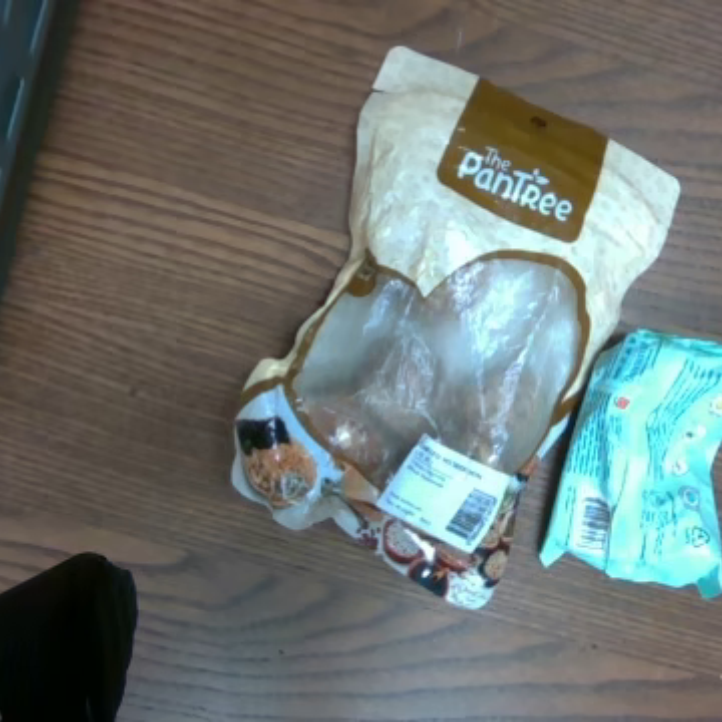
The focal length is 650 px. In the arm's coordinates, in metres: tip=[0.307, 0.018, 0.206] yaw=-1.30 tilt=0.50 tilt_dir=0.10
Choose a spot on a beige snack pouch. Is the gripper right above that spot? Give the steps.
Beige snack pouch: pixel (400, 424)
Going straight down, the gripper lands at: (392, 457)
Offset right in the image ≈ 0.003 m
Offset up in the image ≈ 0.014 m
Image right, in the arm's axes = (cos(yaw), sin(yaw)) = (cos(-1.30), sin(-1.30)) = (0.267, -0.964)
Image up, in the arm's axes = (-sin(yaw), cos(yaw)) = (0.964, 0.267)
Move = offset right × image right + offset up × image up = 0.003 × (0.267, -0.964) + 0.014 × (0.964, 0.267) = (0.014, 0.001) m
Target = tip + move = (0.307, 0.018) + (0.014, 0.001) = (0.321, 0.019) m
Distance to move = √(0.014² + 0.001²) = 0.014 m
Lined up (within 0.02 m)? 0.014 < 0.02, so yes
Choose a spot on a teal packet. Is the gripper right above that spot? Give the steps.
Teal packet: pixel (676, 388)
Going straight down, the gripper lands at: (392, 457)
Offset right in the image ≈ 0.124 m
Offset up in the image ≈ 0.031 m
Image right, in the arm's axes = (cos(yaw), sin(yaw)) = (cos(-1.30), sin(-1.30)) = (0.267, -0.964)
Image up, in the arm's axes = (-sin(yaw), cos(yaw)) = (0.964, 0.267)
Move = offset right × image right + offset up × image up = 0.124 × (0.267, -0.964) + 0.031 × (0.964, 0.267) = (0.063, -0.111) m
Target = tip + move = (0.307, 0.018) + (0.063, -0.111) = (0.370, -0.093) m
Distance to move = √(0.063² + (-0.111)²) = 0.128 m
Lined up (within 0.02 m)? 0.128 ≥ 0.02, so no
